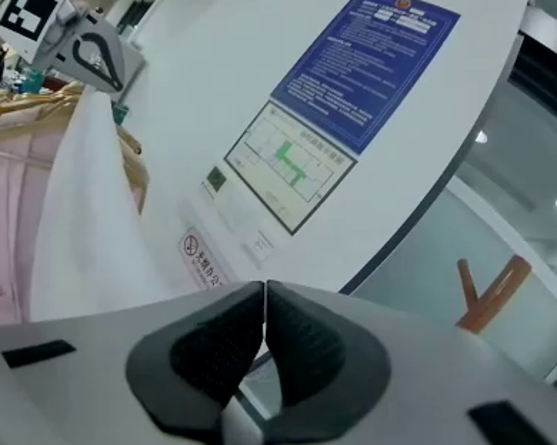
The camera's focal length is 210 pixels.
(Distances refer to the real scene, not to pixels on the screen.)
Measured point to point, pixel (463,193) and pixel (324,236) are 55.0 centimeters apart.
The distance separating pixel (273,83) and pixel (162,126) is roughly 54.5 centimeters.
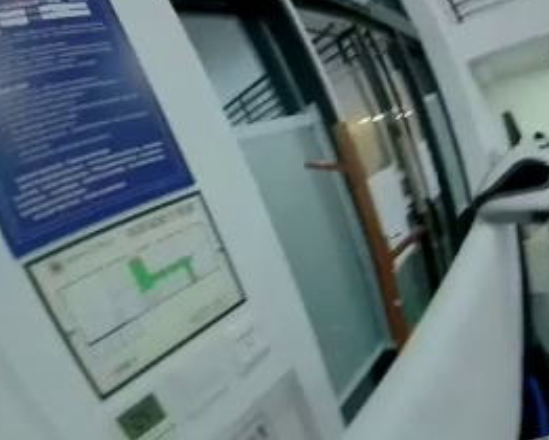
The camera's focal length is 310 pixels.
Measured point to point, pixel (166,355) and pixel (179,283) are 11.2 centimeters apart.
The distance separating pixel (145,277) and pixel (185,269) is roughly 6.9 centimeters.
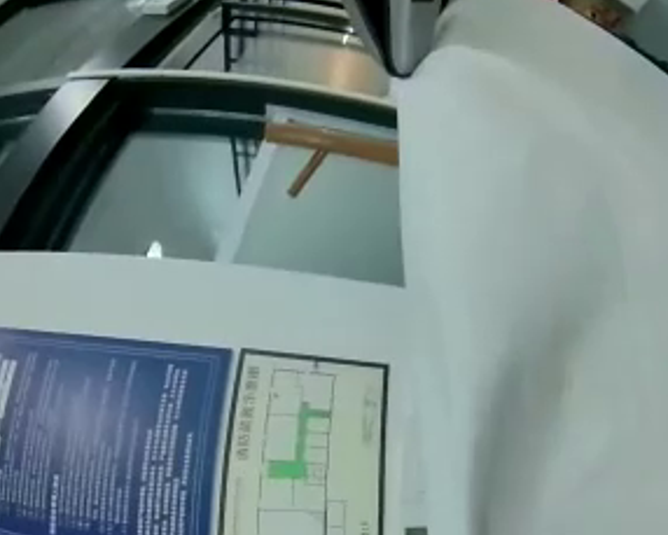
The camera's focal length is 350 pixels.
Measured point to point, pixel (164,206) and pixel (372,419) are 110.4 centimeters apart.
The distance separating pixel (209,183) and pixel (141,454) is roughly 107.2 centimeters.
